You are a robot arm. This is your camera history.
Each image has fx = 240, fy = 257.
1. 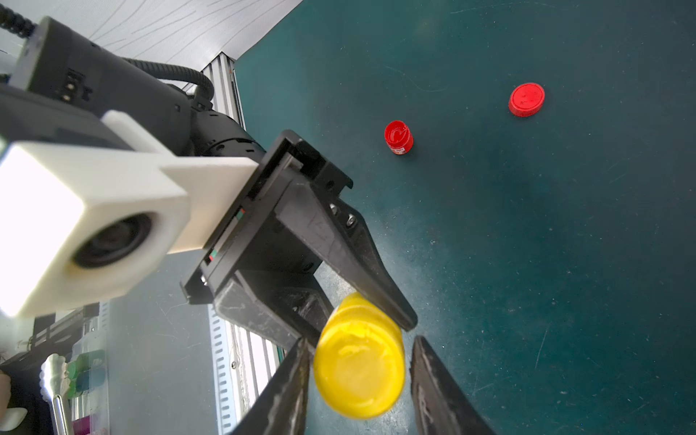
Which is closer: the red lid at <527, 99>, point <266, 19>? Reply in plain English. It looks like the red lid at <527, 99> is nearer.
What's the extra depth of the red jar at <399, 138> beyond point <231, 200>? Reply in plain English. The red jar at <399, 138> sits 19.3 cm further back.
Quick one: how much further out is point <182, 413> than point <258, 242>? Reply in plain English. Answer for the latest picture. 29.9 cm, approximately.
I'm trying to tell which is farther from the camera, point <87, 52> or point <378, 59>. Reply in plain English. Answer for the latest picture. Point <378, 59>.
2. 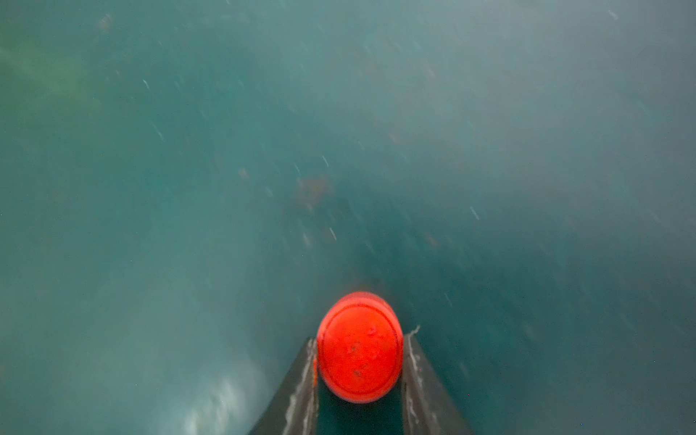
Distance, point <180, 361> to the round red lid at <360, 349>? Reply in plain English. Looks like 8.0 cm.
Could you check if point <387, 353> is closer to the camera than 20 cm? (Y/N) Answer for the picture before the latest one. Y
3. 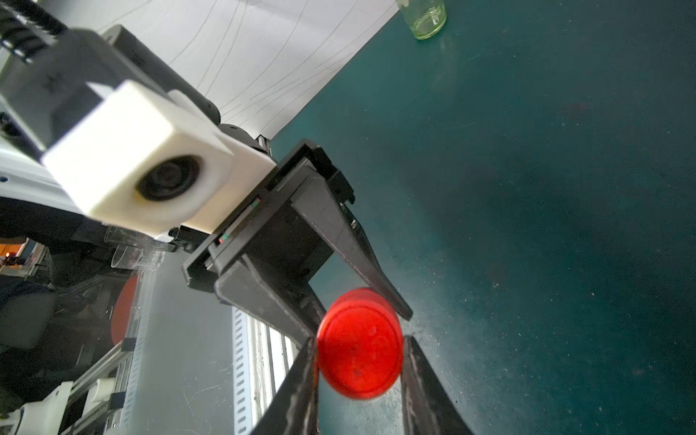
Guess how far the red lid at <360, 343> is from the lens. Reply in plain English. It's 8.6 cm away.
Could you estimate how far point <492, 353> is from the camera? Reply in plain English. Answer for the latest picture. Somewhere near 22.9 cm.
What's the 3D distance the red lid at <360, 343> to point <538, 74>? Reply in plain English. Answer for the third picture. Straight line: 37.7 cm.
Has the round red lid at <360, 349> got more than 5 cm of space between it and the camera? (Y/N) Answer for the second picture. Y
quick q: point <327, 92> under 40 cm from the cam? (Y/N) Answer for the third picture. N
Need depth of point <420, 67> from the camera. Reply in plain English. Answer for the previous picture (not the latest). Close to 12.6 cm.
